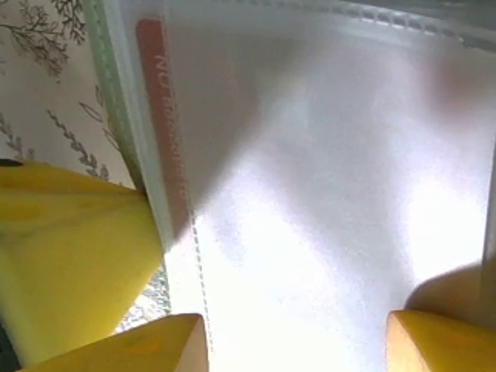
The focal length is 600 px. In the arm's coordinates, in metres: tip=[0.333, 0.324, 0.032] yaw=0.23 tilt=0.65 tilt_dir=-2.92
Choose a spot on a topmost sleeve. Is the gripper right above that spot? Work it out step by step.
Topmost sleeve: at (336, 187)
Spot straight below the gripper: (342, 296)
Error right in the image ≈ -0.001 m
Error up in the image ≈ 0.022 m
Image right, in the arm's axes = (cos(yaw), sin(yaw)) = (cos(0.23), sin(0.23)) = (0.974, 0.228)
Image up, in the arm's axes = (-sin(yaw), cos(yaw)) = (-0.228, 0.974)
Move = error right · image right + error up · image up = -0.001 · (0.974, 0.228) + 0.022 · (-0.228, 0.974) = (-0.006, 0.021) m
New position = tip + move = (0.333, 0.324) + (-0.006, 0.021) = (0.327, 0.345) m
Length of the move = √((-0.006)² + 0.021²) = 0.022 m
Lined up (within 0.02 m)? 0.022 ≥ 0.02, so no
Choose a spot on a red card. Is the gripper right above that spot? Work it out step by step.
Red card: at (151, 96)
Spot straight below the gripper: (342, 296)
Error right in the image ≈ -0.040 m
Error up in the image ≈ 0.028 m
Image right, in the arm's axes = (cos(yaw), sin(yaw)) = (cos(0.23), sin(0.23)) = (0.974, 0.228)
Image up, in the arm's axes = (-sin(yaw), cos(yaw)) = (-0.228, 0.974)
Move = error right · image right + error up · image up = -0.040 · (0.974, 0.228) + 0.028 · (-0.228, 0.974) = (-0.045, 0.018) m
New position = tip + move = (0.333, 0.324) + (-0.045, 0.018) = (0.288, 0.342) m
Length of the move = √((-0.045)² + 0.018²) = 0.048 m
Lined up (within 0.02 m)? 0.048 ≥ 0.02, so no
